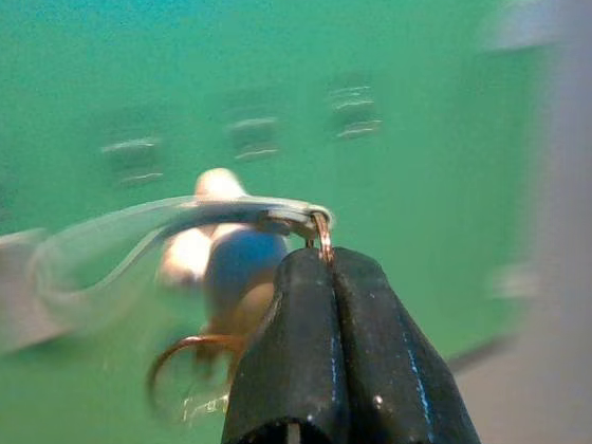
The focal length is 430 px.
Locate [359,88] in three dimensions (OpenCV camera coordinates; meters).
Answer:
(0.056, -0.118, 0.380)

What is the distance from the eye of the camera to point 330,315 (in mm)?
69

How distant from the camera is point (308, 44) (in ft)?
1.146

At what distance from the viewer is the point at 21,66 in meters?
0.272

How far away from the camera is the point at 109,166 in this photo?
30.6 centimetres

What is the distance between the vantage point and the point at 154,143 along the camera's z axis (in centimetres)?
31.6

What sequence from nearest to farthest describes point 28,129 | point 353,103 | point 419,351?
point 419,351, point 28,129, point 353,103

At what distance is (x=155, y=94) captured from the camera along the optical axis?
1.019 ft

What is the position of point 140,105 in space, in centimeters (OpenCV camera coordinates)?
(-11.2, -8.4, 30.8)

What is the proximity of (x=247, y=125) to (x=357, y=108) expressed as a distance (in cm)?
10.5

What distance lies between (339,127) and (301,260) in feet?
1.019

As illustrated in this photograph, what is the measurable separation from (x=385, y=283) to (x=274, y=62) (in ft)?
0.983

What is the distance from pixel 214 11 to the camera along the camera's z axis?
31.4cm

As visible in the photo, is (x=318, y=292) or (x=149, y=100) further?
(x=149, y=100)

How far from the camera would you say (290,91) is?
1.159 feet

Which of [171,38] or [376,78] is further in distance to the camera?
[376,78]

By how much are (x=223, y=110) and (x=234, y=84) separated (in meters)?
0.022
